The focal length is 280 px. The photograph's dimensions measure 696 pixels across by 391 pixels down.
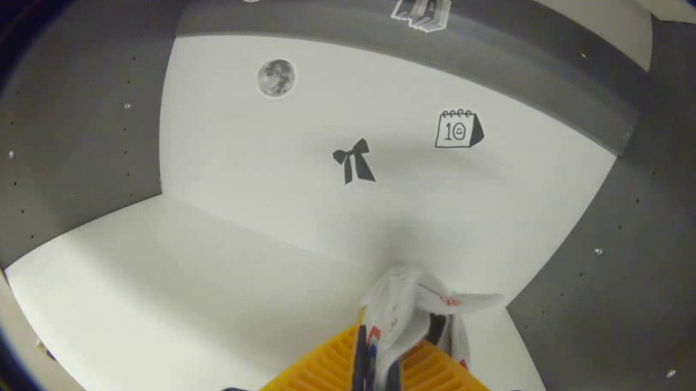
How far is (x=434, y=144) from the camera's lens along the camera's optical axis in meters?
0.22

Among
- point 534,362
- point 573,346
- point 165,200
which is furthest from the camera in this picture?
point 165,200

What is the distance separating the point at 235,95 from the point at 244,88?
1.3cm

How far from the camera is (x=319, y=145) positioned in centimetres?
24.7

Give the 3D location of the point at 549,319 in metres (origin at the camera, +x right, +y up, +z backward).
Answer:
(0.191, -0.132, -0.183)

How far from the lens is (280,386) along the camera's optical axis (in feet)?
0.25

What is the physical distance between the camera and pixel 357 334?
124 mm

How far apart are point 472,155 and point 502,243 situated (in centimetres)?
11.0

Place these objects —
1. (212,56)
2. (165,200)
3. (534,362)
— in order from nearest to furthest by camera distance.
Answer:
(534,362), (212,56), (165,200)

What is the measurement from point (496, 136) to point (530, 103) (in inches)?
1.86

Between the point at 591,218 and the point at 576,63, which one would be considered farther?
the point at 591,218

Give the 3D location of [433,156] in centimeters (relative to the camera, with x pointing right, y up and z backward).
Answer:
(7.2, 3.9, -22.4)

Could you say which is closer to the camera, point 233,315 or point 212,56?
point 233,315

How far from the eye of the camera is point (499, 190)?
0.721ft

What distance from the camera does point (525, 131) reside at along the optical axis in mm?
190

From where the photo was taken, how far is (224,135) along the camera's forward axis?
26.6 centimetres

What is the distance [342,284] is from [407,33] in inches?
10.67

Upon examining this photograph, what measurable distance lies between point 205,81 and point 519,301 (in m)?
0.45

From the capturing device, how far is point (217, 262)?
0.24 meters

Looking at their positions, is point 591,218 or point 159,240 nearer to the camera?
point 591,218

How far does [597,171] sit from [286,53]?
31.5 centimetres

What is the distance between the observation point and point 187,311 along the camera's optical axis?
0.563 ft

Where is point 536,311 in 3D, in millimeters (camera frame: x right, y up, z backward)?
(194, -134, -209)
